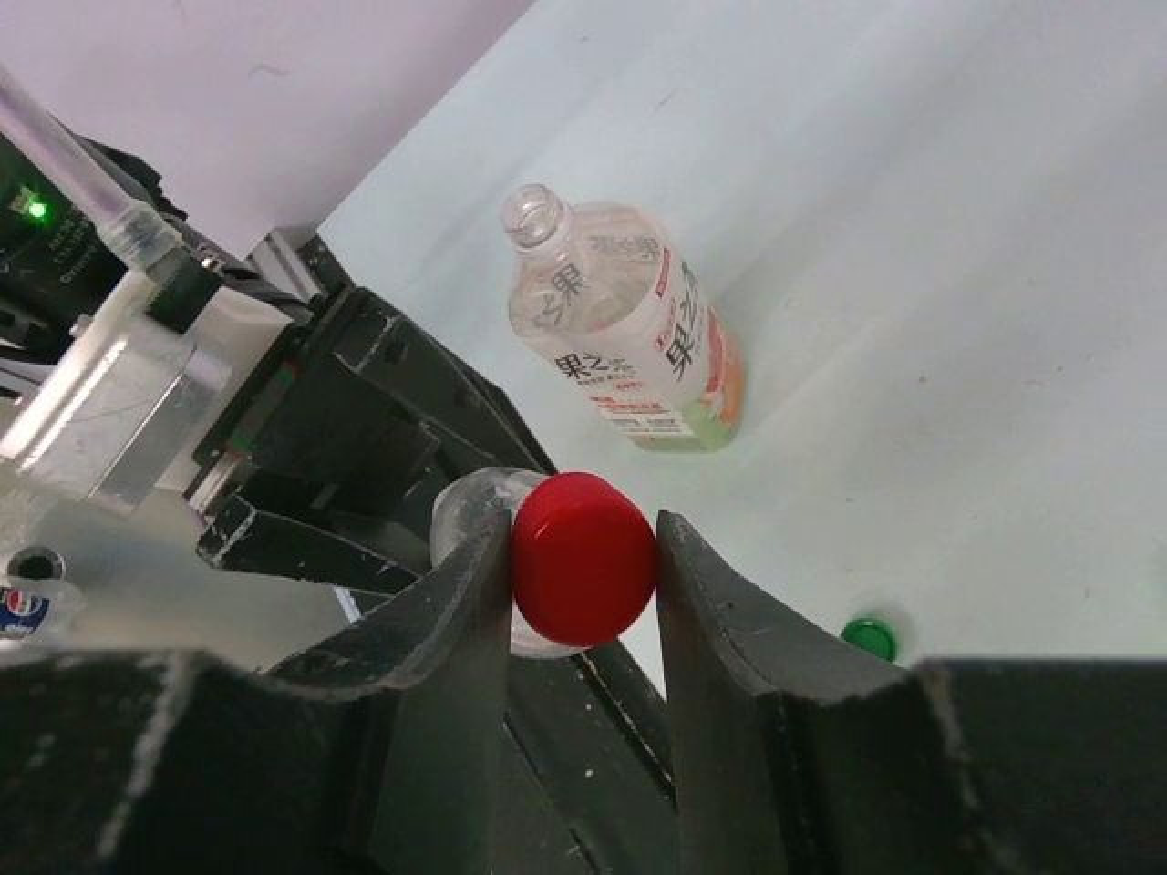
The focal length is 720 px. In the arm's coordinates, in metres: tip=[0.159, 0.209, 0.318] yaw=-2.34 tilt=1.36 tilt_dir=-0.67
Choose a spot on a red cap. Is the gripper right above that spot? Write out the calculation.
Red cap: at (580, 538)
Going straight down, the gripper lands at: (586, 522)
Offset right in the image ≈ 0.004 m
Offset up in the image ≈ -0.007 m
Image right, in the arm's axes = (cos(yaw), sin(yaw)) = (cos(-2.34), sin(-2.34)) = (-0.696, -0.718)
Image up, in the arm's axes = (-sin(yaw), cos(yaw)) = (0.718, -0.696)
Move = offset right * image right + offset up * image up = 0.004 * (-0.696, -0.718) + (-0.007) * (0.718, -0.696) = (-0.008, 0.002) m
New position = tip + move = (0.159, 0.209) + (-0.008, 0.002) = (0.151, 0.211) m
Length of the move = sqrt((-0.008)^2 + 0.002^2) = 0.008 m
Lined up (within 0.02 m)? 0.008 < 0.02, so yes
